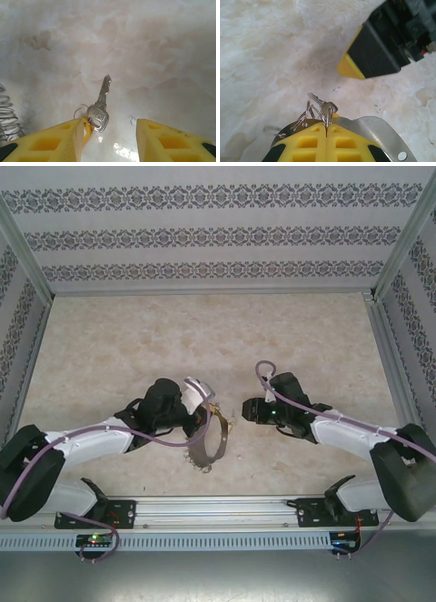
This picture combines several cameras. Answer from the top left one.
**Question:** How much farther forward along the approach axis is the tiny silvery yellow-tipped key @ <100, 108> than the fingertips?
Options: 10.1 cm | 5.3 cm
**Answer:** 5.3 cm

